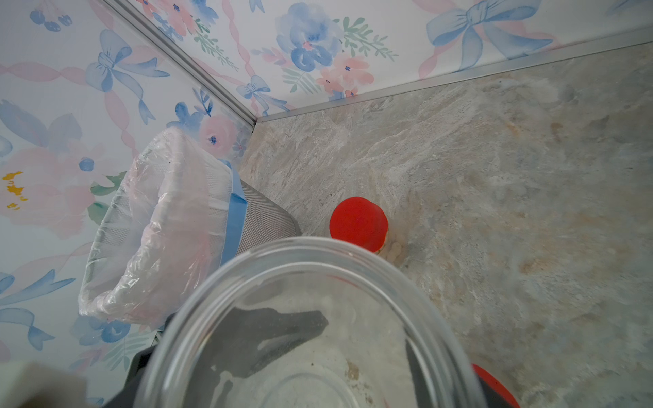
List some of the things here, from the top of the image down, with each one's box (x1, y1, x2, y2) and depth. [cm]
- clear plastic bag: [79, 128, 240, 328]; 24.9 cm
- red round lid: [329, 197, 388, 252]; 28.2 cm

